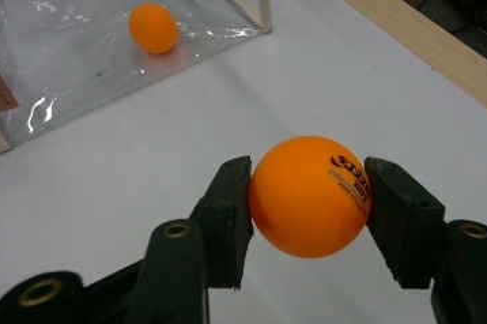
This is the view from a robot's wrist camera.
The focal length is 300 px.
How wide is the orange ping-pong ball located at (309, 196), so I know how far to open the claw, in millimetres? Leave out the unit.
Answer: 33
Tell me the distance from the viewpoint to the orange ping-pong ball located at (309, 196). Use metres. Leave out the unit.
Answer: 0.070
